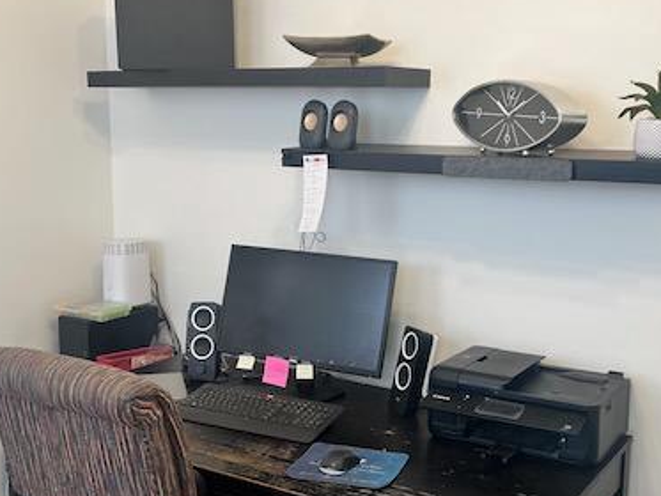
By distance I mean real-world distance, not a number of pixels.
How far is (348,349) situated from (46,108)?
1239 mm

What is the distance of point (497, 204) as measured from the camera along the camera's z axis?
2.42 metres

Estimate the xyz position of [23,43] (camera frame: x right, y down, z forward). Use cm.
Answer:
(-91, -61, 285)

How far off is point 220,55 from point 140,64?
23cm

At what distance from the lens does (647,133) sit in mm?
2015

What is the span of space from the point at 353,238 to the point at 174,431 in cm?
101

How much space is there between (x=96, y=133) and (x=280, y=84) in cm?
85

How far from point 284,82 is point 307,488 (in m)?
1.10

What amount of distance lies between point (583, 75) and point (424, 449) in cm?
97

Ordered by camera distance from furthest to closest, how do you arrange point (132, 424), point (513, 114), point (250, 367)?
point (250, 367)
point (513, 114)
point (132, 424)

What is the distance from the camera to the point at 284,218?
2818 millimetres

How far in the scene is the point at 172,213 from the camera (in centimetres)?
307

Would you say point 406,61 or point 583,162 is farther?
point 406,61

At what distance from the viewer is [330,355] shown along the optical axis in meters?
2.51

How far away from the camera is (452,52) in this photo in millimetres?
2441

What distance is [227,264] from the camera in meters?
2.92

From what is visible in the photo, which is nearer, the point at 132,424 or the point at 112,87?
the point at 132,424

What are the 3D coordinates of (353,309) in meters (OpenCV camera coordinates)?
(0.06, 0.16, 2.50)

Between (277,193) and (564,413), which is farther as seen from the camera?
(277,193)

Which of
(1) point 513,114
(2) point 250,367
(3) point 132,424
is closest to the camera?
(3) point 132,424

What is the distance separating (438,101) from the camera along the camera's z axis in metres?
2.49

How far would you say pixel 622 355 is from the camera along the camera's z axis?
7.48 ft

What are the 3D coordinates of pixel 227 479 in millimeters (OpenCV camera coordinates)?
(-222, 502, 2052)
